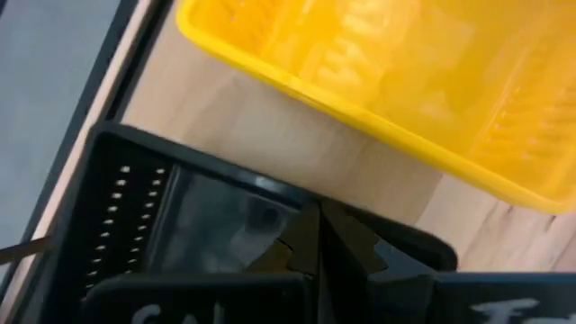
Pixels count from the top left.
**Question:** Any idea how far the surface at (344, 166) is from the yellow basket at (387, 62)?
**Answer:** 3.1 in

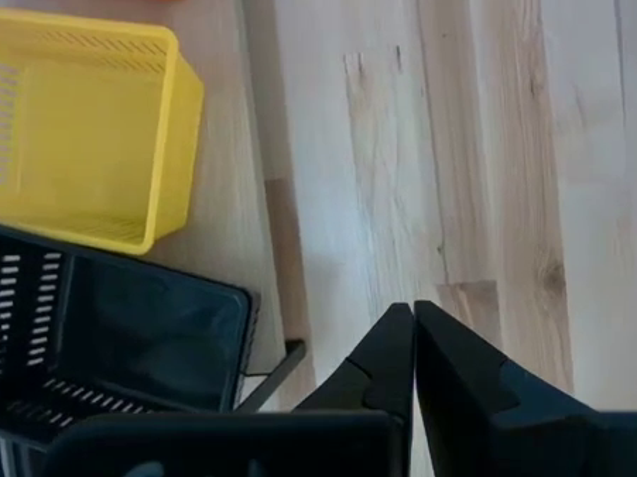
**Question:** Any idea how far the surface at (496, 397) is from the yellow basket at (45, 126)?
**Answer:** 13.5 in

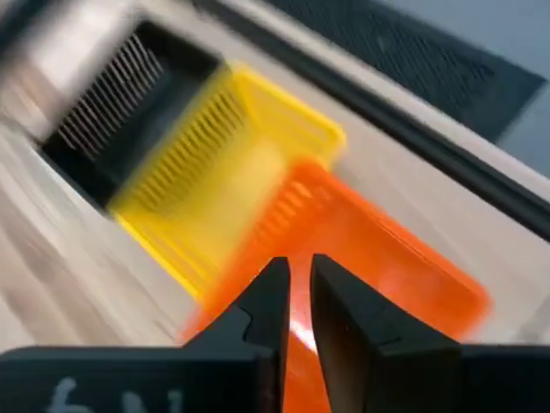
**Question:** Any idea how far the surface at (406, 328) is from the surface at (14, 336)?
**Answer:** 18.6 in

